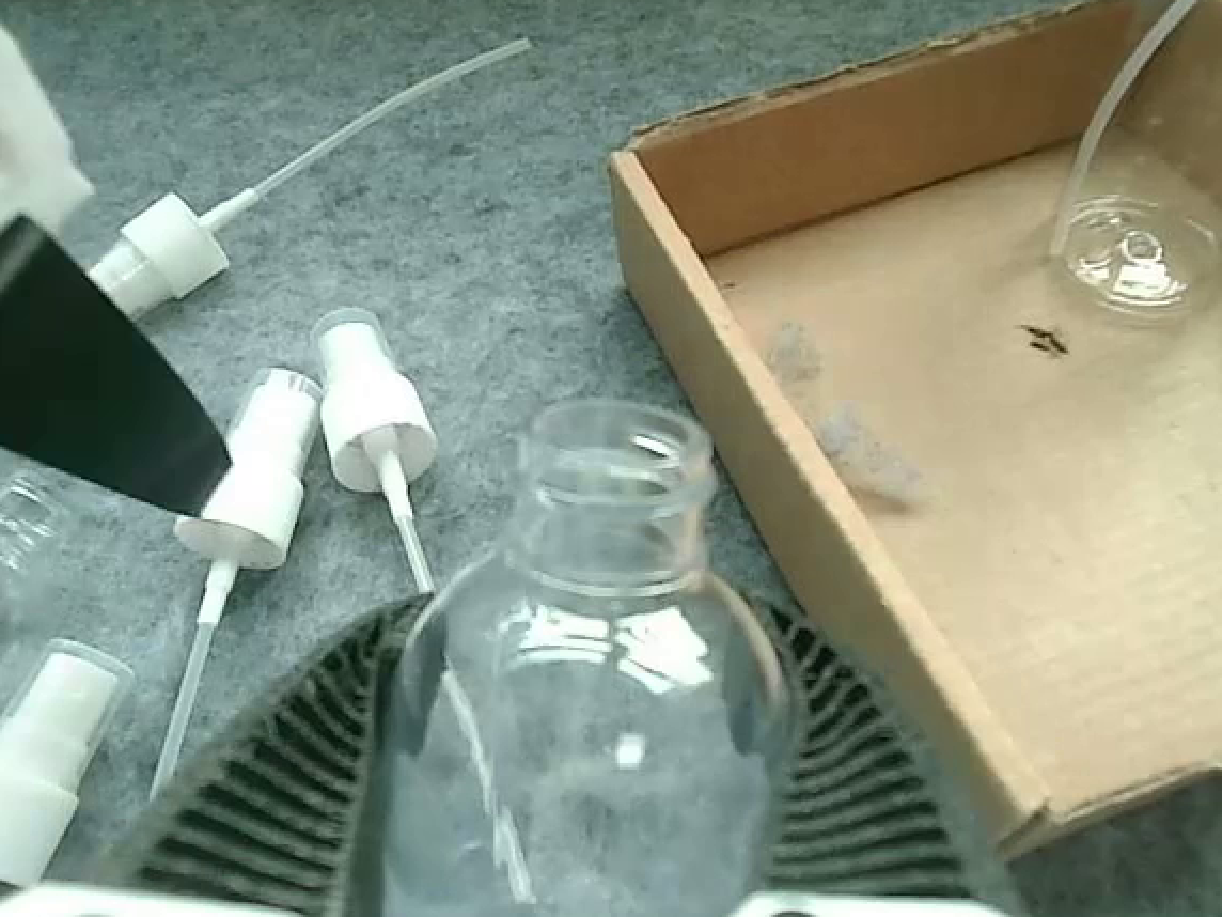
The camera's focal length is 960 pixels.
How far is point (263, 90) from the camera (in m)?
0.309
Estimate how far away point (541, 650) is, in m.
0.097
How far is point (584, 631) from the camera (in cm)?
9.7
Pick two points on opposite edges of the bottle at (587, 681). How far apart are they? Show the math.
Actual size ~ 4.1 cm
Edge pixels: (400, 663), (789, 702)
Apparent size = sqrt((789 - 400)**2 + (702 - 663)**2) = 391 px
